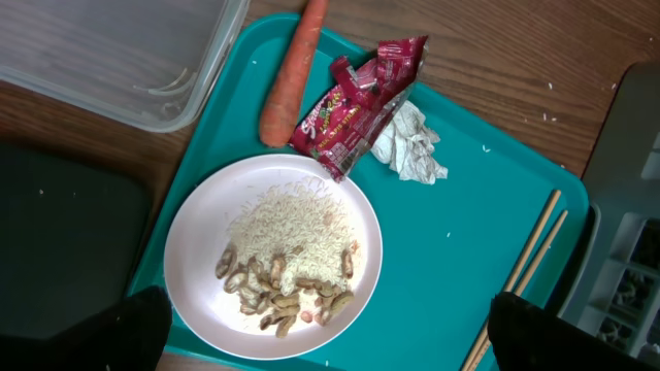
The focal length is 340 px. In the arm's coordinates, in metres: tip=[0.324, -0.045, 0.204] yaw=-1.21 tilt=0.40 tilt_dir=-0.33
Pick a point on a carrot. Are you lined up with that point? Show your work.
Carrot: at (281, 111)
Spot straight below the gripper: (268, 190)
Offset right in the image ≈ 0.010 m
Offset up in the image ≈ 0.066 m
Image right, in the arm's axes = (cos(yaw), sin(yaw)) = (cos(-1.21), sin(-1.21)) = (0.353, -0.936)
Image up, in the arm's axes = (-sin(yaw), cos(yaw)) = (0.936, 0.353)
Move = offset right × image right + offset up × image up = 0.010 × (0.353, -0.936) + 0.066 × (0.936, 0.353) = (0.065, 0.014) m
New position = tip + move = (0.324, -0.045) + (0.065, 0.014) = (0.389, -0.031) m
Distance to move = √(0.065² + 0.014²) = 0.066 m
Lined up (within 0.02 m)? 0.066 ≥ 0.02, so no
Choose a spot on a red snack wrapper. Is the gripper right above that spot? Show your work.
Red snack wrapper: at (337, 132)
Spot straight below the gripper: (268, 190)
Offset right in the image ≈ 0.059 m
Offset up in the image ≈ 0.051 m
Image right, in the arm's axes = (cos(yaw), sin(yaw)) = (cos(-1.21), sin(-1.21)) = (0.353, -0.936)
Image up, in the arm's axes = (-sin(yaw), cos(yaw)) = (0.936, 0.353)
Move = offset right × image right + offset up × image up = 0.059 × (0.353, -0.936) + 0.051 × (0.936, 0.353) = (0.069, -0.037) m
New position = tip + move = (0.324, -0.045) + (0.069, -0.037) = (0.393, -0.082) m
Distance to move = √(0.069² + (-0.037)²) = 0.078 m
Lined up (within 0.02 m)? 0.078 ≥ 0.02, so no
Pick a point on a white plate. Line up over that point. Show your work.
White plate: at (198, 238)
Spot straight below the gripper: (268, 190)
Offset right in the image ≈ -0.058 m
Offset up in the image ≈ -0.038 m
Image right, in the arm's axes = (cos(yaw), sin(yaw)) = (cos(-1.21), sin(-1.21)) = (0.353, -0.936)
Image up, in the arm's axes = (-sin(yaw), cos(yaw)) = (0.936, 0.353)
Move = offset right × image right + offset up × image up = -0.058 × (0.353, -0.936) + (-0.038) × (0.936, 0.353) = (-0.056, 0.041) m
New position = tip + move = (0.324, -0.045) + (-0.056, 0.041) = (0.268, -0.004) m
Distance to move = √((-0.056)² + 0.041²) = 0.069 m
Lined up before the move (within 0.02 m)? 0.069 ≥ 0.02, so no
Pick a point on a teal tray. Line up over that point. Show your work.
Teal tray: at (414, 331)
Spot straight below the gripper: (268, 190)
Offset right in the image ≈ 0.153 m
Offset up in the image ≈ -0.159 m
Image right, in the arm's axes = (cos(yaw), sin(yaw)) = (cos(-1.21), sin(-1.21)) = (0.353, -0.936)
Image up, in the arm's axes = (-sin(yaw), cos(yaw)) = (0.936, 0.353)
Move = offset right × image right + offset up × image up = 0.153 × (0.353, -0.936) + (-0.159) × (0.936, 0.353) = (-0.095, -0.199) m
New position = tip + move = (0.324, -0.045) + (-0.095, -0.199) = (0.229, -0.244) m
Distance to move = √((-0.095)² + (-0.199)²) = 0.221 m
Lined up before the move (within 0.02 m)? 0.221 ≥ 0.02, so no
